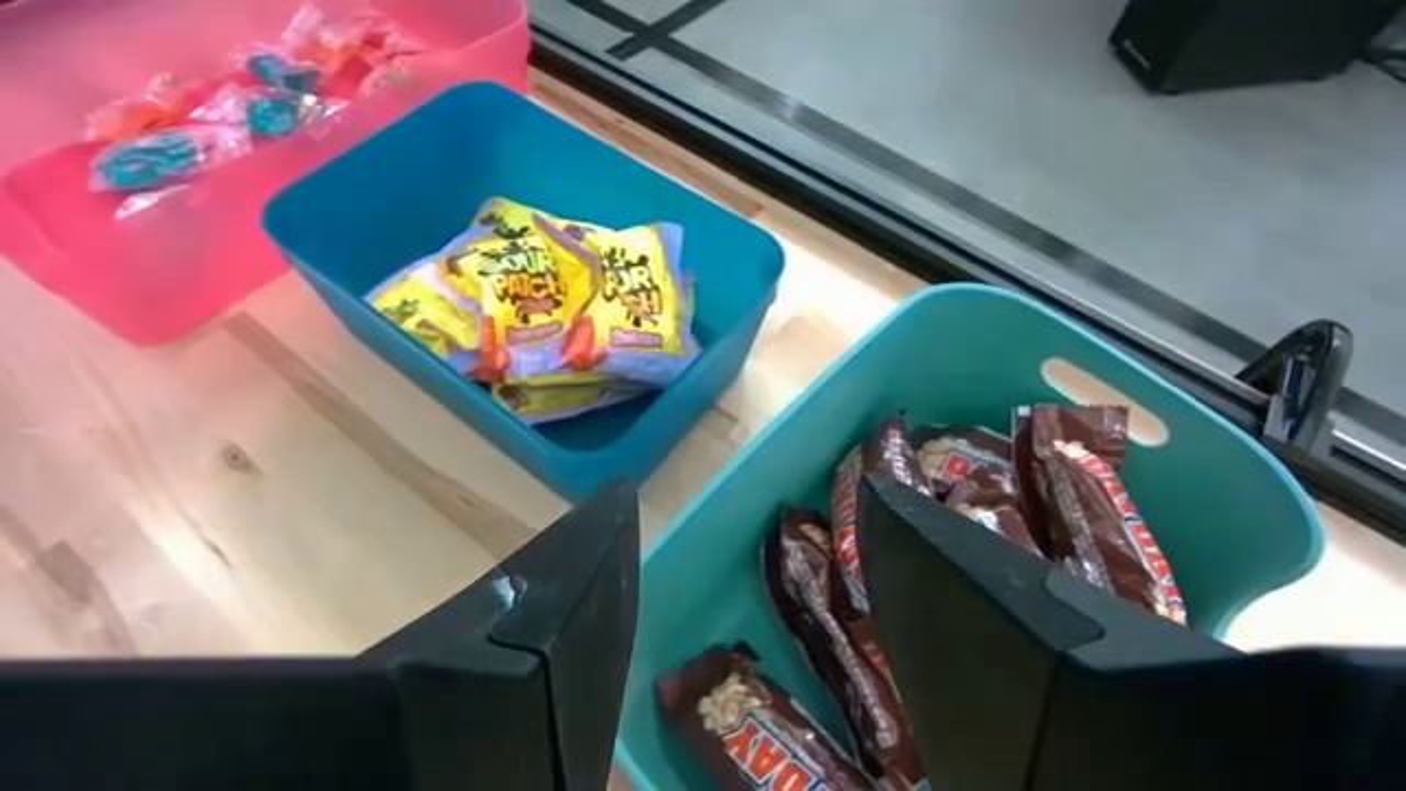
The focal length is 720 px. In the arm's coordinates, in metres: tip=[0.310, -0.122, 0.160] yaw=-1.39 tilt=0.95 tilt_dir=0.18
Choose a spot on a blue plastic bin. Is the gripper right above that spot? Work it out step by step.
Blue plastic bin: pixel (378, 207)
Where the gripper would land: (731, 712)
Gap right in the image ≈ -0.157 m
Gap up in the image ≈ 0.207 m
Image right, in the arm's axes = (cos(yaw), sin(yaw)) = (cos(-1.39), sin(-1.39)) = (0.180, -0.984)
Image up, in the arm's axes = (-sin(yaw), cos(yaw)) = (0.984, 0.180)
Move = gap right × image right + gap up × image up = -0.157 × (0.180, -0.984) + 0.207 × (0.984, 0.180) = (0.175, 0.192) m
Goal = tip + move = (0.310, -0.122) + (0.175, 0.192) = (0.485, 0.070) m
Length of the move = √(0.175² + 0.192²) = 0.260 m
Lined up (within 0.02 m)? 0.260 ≥ 0.02, so no
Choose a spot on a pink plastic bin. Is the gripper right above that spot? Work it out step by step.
Pink plastic bin: pixel (159, 266)
Where the gripper would land: (731, 712)
Gap right in the image ≈ -0.240 m
Gap up in the image ≈ 0.166 m
Image right, in the arm's axes = (cos(yaw), sin(yaw)) = (cos(-1.39), sin(-1.39)) = (0.180, -0.984)
Image up, in the arm's axes = (-sin(yaw), cos(yaw)) = (0.984, 0.180)
Move = gap right × image right + gap up × image up = -0.240 × (0.180, -0.984) + 0.166 × (0.984, 0.180) = (0.120, 0.266) m
Goal = tip + move = (0.310, -0.122) + (0.120, 0.266) = (0.430, 0.144) m
Length of the move = √(0.120² + 0.266²) = 0.292 m
Lined up (within 0.02 m)? 0.292 ≥ 0.02, so no
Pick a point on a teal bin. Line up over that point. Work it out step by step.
Teal bin: pixel (950, 361)
Where the gripper would land: (731, 712)
Gap right in the image ≈ 0.087 m
Gap up in the image ≈ 0.120 m
Image right, in the arm's axes = (cos(yaw), sin(yaw)) = (cos(-1.39), sin(-1.39)) = (0.180, -0.984)
Image up, in the arm's axes = (-sin(yaw), cos(yaw)) = (0.984, 0.180)
Move = gap right × image right + gap up × image up = 0.087 × (0.180, -0.984) + 0.120 × (0.984, 0.180) = (0.134, -0.064) m
Goal = tip + move = (0.310, -0.122) + (0.134, -0.064) = (0.444, -0.186) m
Length of the move = √(0.134² + (-0.064)²) = 0.148 m
Lined up before moving (within 0.02 m)? 0.148 ≥ 0.02, so no
